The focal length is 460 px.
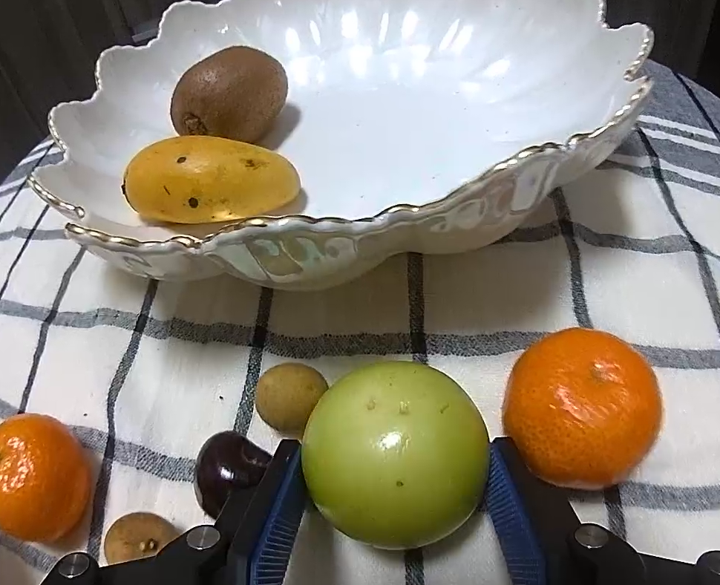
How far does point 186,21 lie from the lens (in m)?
0.254

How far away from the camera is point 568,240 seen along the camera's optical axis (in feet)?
0.564

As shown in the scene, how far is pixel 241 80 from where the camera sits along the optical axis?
0.648ft

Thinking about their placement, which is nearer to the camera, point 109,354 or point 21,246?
point 109,354

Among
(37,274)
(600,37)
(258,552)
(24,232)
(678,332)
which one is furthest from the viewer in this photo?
(24,232)

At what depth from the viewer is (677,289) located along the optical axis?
15.1cm

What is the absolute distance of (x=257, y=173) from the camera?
6.65 inches

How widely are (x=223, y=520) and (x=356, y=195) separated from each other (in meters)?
0.145

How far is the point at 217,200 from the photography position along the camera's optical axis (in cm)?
16.5

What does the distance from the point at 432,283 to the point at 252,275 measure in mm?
74

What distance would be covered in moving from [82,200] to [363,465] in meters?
0.158

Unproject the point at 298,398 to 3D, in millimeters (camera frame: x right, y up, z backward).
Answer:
(-19, -31, -134)

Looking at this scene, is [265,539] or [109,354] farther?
[109,354]

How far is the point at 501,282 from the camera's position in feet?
0.546

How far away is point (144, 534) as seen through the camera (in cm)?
10.9

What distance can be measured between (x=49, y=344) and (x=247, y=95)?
0.498 feet

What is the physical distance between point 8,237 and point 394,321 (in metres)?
0.273

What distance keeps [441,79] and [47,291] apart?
9.96 inches

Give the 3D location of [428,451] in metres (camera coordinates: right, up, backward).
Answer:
(0.014, -0.032, -0.088)

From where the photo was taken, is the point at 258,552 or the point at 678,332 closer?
the point at 258,552

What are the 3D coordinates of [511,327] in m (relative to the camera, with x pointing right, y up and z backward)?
(0.053, -0.012, -0.155)

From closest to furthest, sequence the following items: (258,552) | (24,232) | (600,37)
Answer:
(258,552)
(600,37)
(24,232)

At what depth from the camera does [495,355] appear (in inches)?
5.90
